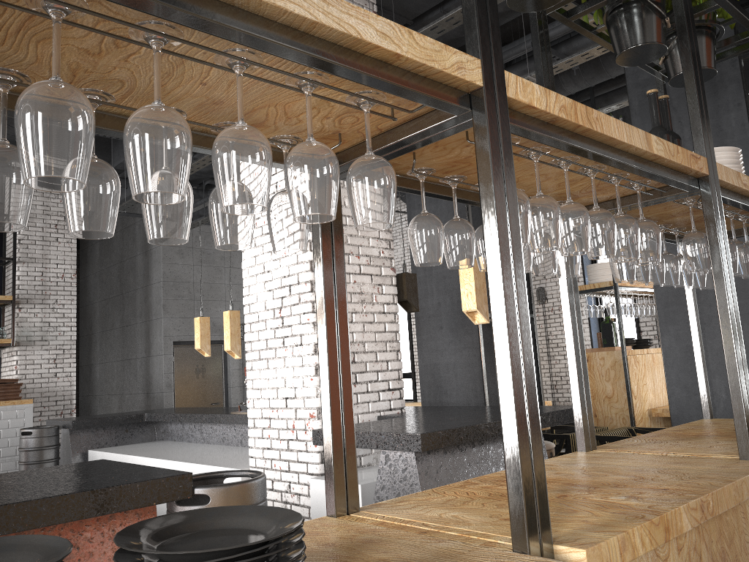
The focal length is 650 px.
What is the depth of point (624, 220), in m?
1.956
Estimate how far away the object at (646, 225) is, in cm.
210.5
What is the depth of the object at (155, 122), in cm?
100.2
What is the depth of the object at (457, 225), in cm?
191.4
